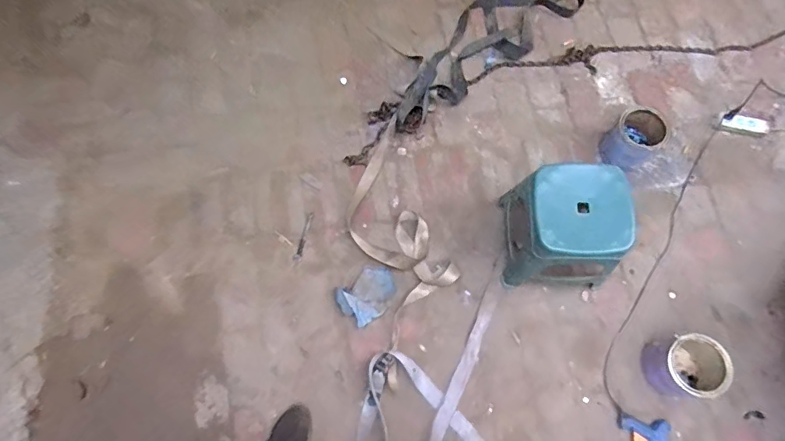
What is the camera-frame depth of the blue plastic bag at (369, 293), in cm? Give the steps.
Edges: (341, 311), (391, 272)
Real span across the line of sight: about 19.9 cm
Apparent span = sqrt((391 - 341)^2 + (311 - 272)^2) = 63 px
Focal length: about 460 px
Distance from the camera = focal length * real span / apparent span = 460 * 19.9 / 63 = 145.3 cm
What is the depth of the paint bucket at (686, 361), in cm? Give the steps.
Edges: (641, 365), (732, 365)
Real span across the line of sight: about 24.8 cm
Apparent span = 732 - 641 = 91 px
Distance from the camera = focal length * real span / apparent span = 460 * 24.8 / 91 = 125.4 cm
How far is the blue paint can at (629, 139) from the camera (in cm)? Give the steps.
Edges: (652, 109), (605, 163)
Real span across the line of sight: about 22.8 cm
Apparent span = sqrt((652 - 605)^2 + (163 - 109)^2) = 72 px
Distance from the camera = focal length * real span / apparent span = 460 * 22.8 / 72 = 145.7 cm
